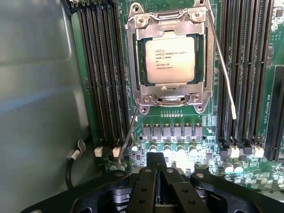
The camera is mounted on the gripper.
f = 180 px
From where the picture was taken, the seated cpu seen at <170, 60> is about 15.5 centimeters away.
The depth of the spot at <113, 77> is 17.1 centimeters.
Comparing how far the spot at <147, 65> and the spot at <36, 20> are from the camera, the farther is the spot at <147, 65>.
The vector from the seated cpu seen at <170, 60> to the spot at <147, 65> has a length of 2.1 centimeters.
